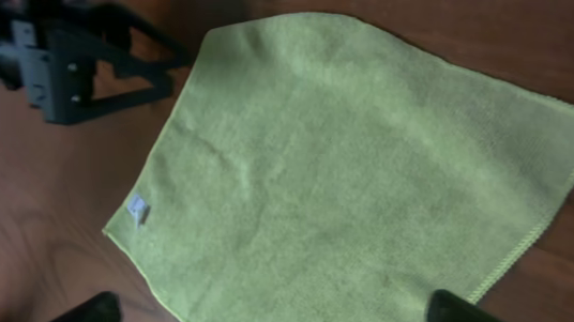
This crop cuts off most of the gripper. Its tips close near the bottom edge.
How far off is the small white tag from the hand's fingertips?

approximately 0.307 metres

Figure out the distance from the fingertips to the lime-green cloth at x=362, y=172.

approximately 0.182 metres

